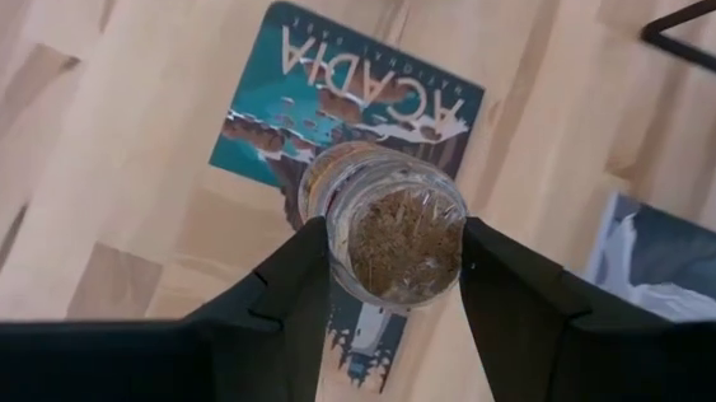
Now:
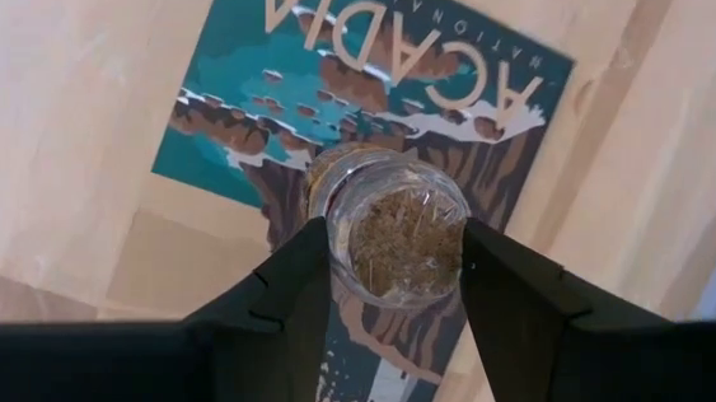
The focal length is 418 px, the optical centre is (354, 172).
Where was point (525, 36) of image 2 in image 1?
[450, 73]
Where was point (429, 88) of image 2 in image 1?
[389, 108]
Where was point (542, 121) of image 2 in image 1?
[466, 128]
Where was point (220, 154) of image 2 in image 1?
[253, 152]
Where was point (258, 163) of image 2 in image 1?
[278, 158]
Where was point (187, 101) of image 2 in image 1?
[233, 118]
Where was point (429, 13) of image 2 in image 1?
[387, 60]
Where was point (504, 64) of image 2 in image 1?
[437, 91]
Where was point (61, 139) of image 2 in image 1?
[145, 145]
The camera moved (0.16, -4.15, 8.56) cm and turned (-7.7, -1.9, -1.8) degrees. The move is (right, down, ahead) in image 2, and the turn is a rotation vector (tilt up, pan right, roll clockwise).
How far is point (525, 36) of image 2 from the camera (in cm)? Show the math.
In image 1: (450, 73)
Lens distortion: small
Corrected for the turn = (450, 73) rotated by (7.7, 1.9, 1.8) degrees = (473, 14)
Shift in x = 473 - 525 = -52 px
Pixels from centre = 473 - 354 = 119 px
Depth = (focal length * move right - pixels from centre * move ahead) / shift = (418 * 0.16 - 119 * 8.56) / (-52) = (66.88 - 1018.64) / (-52) = -951.76 / (-52) = 18.3 cm
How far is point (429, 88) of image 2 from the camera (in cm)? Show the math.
In image 1: (389, 108)
Lens distortion: small
Corrected for the turn = (389, 108) rotated by (7.7, 1.9, 1.8) degrees = (407, 50)
Shift in y = 50 - 88 = -38 px
Pixels from centre = 50 - 172 = -122 px
Depth = (focal length * move down - pixels from centre * move ahead) / shift = (418 * (-4.15) - (-122) * 8.56) / (-38) = (-1734.7 - (-1044.32)) / (-38) = -690.38 / (-38) = 18.2 cm
